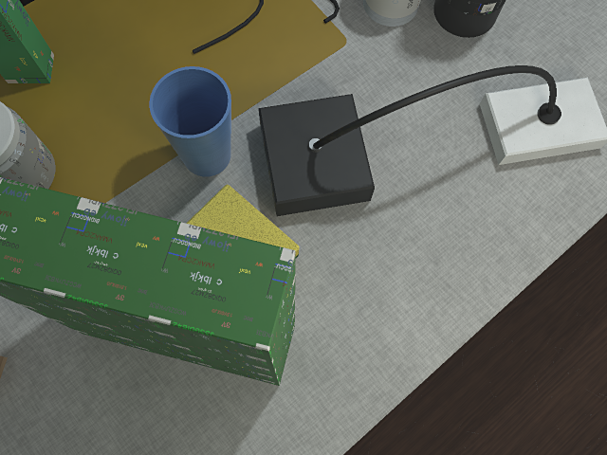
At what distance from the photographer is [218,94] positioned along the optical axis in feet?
1.921

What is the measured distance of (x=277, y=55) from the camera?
702 mm

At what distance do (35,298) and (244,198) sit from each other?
271 millimetres

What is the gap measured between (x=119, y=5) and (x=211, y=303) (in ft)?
1.706

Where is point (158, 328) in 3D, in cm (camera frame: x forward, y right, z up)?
(36.4, -8.7, -6.1)

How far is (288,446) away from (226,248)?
0.965 ft

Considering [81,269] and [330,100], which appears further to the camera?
[330,100]

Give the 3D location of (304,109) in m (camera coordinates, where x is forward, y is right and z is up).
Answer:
(0.636, 0.001, 0.124)

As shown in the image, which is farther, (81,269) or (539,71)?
(539,71)

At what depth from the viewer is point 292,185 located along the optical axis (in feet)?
1.995

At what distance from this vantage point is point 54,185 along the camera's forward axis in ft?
2.121

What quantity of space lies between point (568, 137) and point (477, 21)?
0.168 meters

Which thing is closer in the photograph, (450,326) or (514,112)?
(450,326)

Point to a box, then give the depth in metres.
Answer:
[148,281], 0.340 metres

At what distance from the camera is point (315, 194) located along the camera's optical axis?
0.605 metres

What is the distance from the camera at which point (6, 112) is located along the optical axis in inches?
22.09

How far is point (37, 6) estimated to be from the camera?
0.719 metres

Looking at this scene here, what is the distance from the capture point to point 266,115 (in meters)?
0.633
